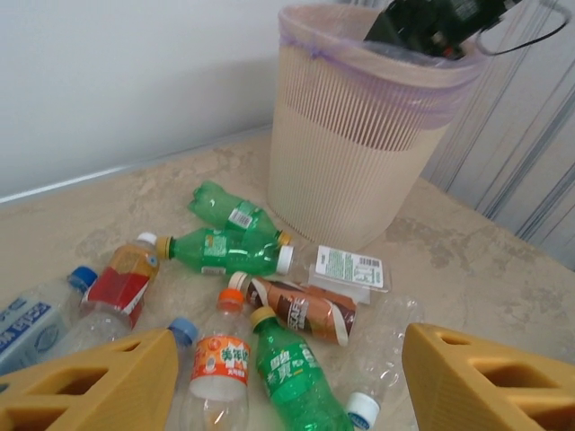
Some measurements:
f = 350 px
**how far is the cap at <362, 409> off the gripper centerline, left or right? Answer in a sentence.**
Taken left-right from the claw, the cap at <362, 409> is located 75mm to the right.

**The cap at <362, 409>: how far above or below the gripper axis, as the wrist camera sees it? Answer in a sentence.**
Viewed through the wrist-mounted camera, the cap at <362, 409> is displaced vertically from the gripper's boresight by 250mm down.

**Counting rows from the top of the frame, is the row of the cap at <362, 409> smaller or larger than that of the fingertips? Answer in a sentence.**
The row number is larger for the cap at <362, 409>.

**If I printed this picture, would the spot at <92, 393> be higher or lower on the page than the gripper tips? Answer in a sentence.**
The spot at <92, 393> is lower in the picture.

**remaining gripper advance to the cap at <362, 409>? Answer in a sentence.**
The gripper's remaining advance to be level with the cap at <362, 409> is 153mm.

